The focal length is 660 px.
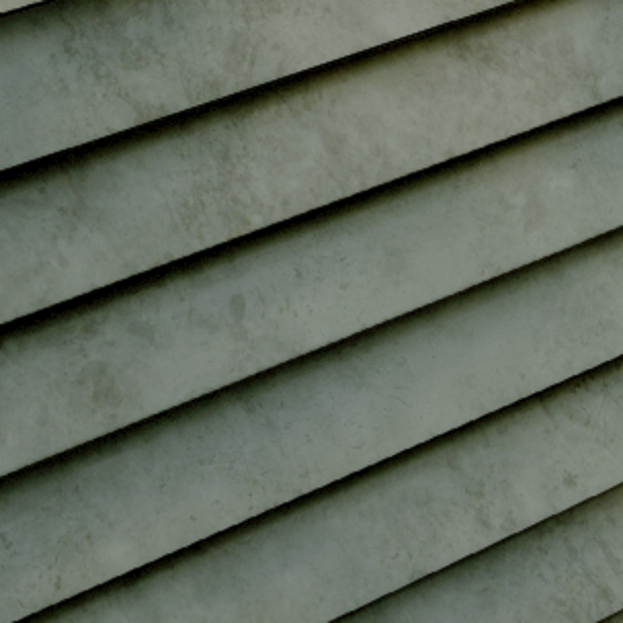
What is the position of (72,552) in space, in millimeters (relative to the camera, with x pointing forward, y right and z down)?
(1220, -428, 429)

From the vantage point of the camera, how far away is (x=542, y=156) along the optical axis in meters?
1.30

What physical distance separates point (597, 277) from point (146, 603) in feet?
3.56

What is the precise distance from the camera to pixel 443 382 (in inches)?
51.3

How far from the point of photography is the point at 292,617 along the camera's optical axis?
1.29 metres

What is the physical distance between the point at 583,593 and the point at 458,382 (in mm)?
523

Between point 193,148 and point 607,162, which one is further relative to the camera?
point 607,162

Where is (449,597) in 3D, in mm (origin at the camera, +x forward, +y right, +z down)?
(1347, 279, 568)

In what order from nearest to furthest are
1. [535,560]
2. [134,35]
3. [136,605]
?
[134,35]
[136,605]
[535,560]

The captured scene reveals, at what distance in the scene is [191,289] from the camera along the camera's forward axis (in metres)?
1.22

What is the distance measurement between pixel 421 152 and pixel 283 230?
307 millimetres

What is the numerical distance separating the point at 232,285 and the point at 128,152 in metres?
0.31

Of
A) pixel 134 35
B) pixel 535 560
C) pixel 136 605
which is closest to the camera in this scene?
pixel 134 35

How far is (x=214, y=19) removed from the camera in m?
1.18

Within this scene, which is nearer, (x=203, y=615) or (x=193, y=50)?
(x=193, y=50)

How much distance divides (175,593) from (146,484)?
213 millimetres

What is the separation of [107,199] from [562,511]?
3.60ft

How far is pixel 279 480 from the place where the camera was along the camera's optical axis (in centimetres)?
127

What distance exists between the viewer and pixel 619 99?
132 centimetres

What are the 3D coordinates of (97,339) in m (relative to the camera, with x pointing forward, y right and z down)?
(1.20, -0.39, 0.05)

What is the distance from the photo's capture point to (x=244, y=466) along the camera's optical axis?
1.26 meters

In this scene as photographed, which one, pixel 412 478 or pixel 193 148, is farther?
pixel 412 478

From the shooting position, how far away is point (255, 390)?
4.12 ft
